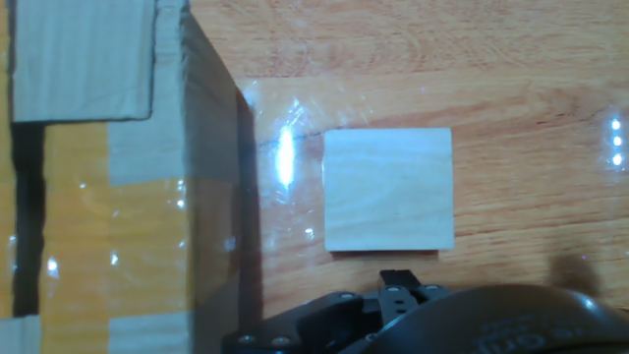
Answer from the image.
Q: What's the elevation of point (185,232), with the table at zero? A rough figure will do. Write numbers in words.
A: one hundred twelve millimetres
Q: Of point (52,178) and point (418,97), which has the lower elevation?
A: point (418,97)
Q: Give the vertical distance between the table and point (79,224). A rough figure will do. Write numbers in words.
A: one hundred fourteen millimetres
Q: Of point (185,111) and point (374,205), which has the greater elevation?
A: point (185,111)
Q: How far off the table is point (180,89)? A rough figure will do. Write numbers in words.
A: one hundred thirteen millimetres
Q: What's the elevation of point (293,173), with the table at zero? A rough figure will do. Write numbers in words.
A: zero millimetres
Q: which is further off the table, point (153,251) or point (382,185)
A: point (153,251)
